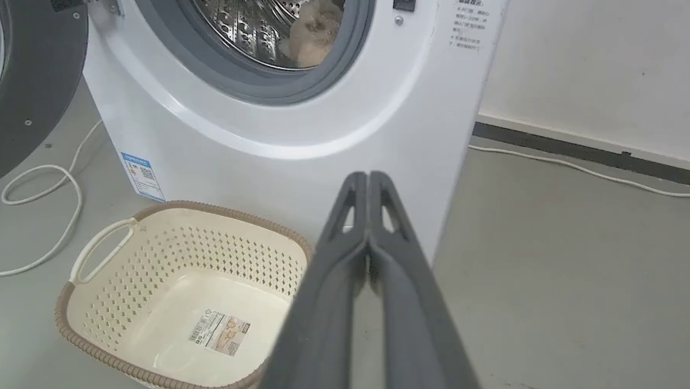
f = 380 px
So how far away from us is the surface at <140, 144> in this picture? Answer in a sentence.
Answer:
Relative to the camera, the surface at <140, 144> sits at a depth of 67.5 centimetres.
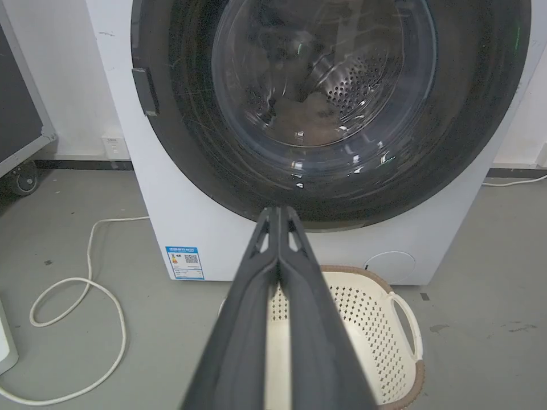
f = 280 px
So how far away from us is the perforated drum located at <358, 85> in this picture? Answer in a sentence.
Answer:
Relative to the camera, the perforated drum located at <358, 85> sits at a depth of 41.8 centimetres.
